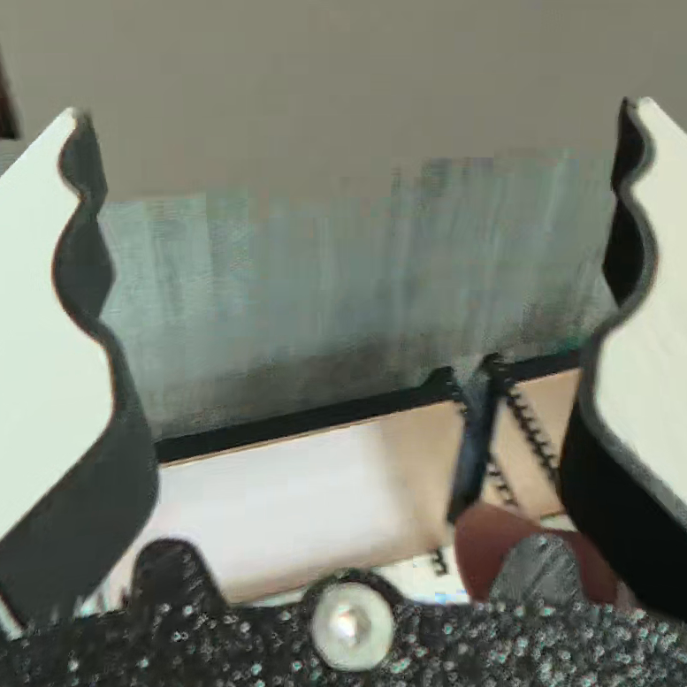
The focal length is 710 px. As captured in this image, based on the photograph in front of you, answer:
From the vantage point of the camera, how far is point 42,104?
0.26 metres

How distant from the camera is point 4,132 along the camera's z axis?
0.29 m

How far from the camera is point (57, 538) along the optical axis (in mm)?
70

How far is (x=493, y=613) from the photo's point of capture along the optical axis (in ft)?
0.19
